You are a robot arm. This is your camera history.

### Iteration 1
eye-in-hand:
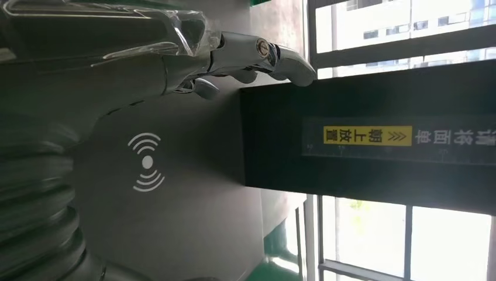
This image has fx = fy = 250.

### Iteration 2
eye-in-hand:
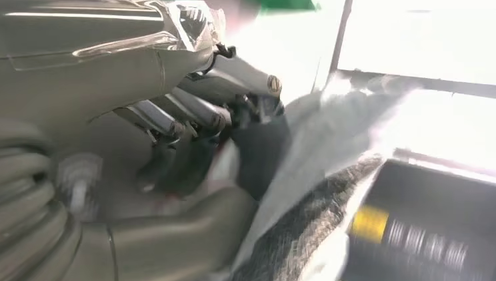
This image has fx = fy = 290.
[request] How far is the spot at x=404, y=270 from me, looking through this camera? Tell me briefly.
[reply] Roughly 9.8 inches.
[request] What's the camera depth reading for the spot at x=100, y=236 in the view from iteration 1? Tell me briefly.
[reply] Estimated at 7.4 inches.
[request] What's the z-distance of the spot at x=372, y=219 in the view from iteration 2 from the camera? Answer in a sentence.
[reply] The depth is 10.4 inches.
